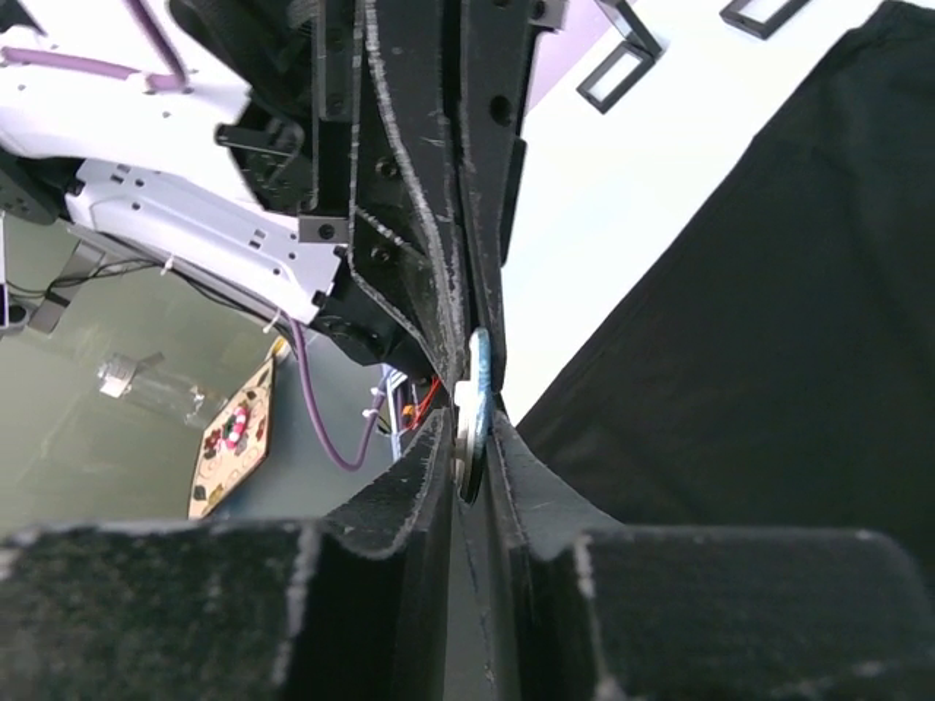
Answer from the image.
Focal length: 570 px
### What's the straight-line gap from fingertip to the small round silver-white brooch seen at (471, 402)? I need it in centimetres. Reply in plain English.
My estimate: 2.1 cm.

